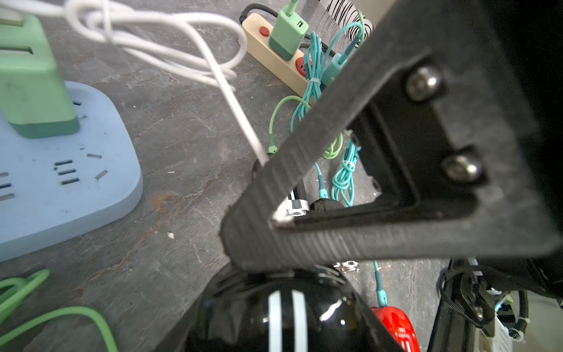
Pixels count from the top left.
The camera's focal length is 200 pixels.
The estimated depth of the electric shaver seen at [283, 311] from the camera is 5.6 cm.
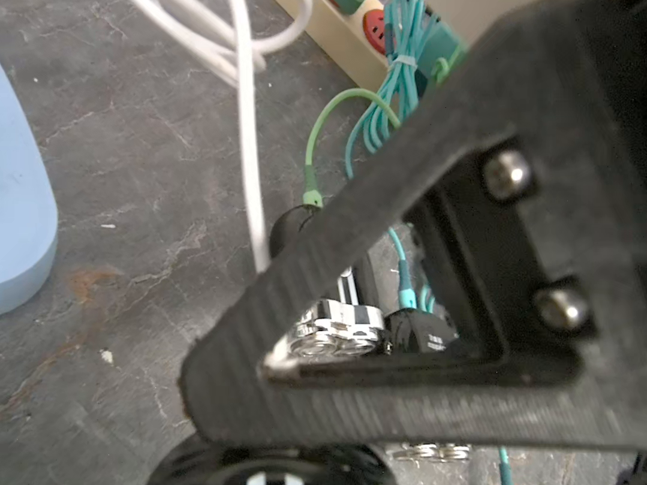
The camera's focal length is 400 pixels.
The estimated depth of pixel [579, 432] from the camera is 6.4 cm.
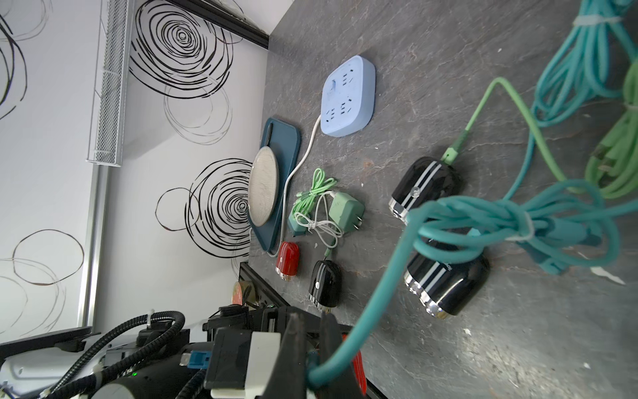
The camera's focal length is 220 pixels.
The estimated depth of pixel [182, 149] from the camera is 67.3 cm.
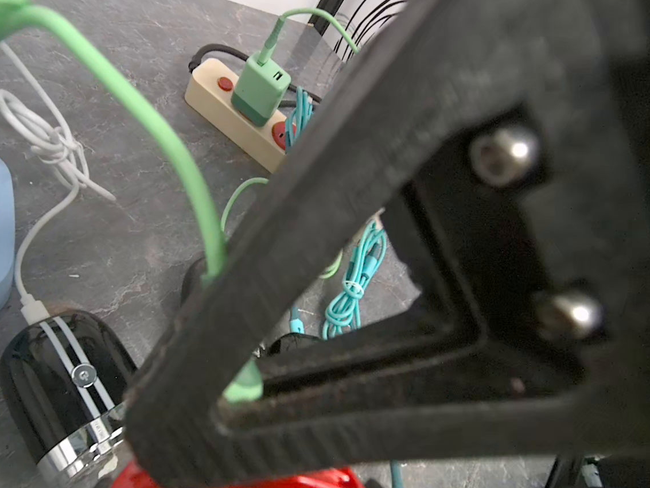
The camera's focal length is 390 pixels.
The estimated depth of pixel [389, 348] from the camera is 7.5 cm.
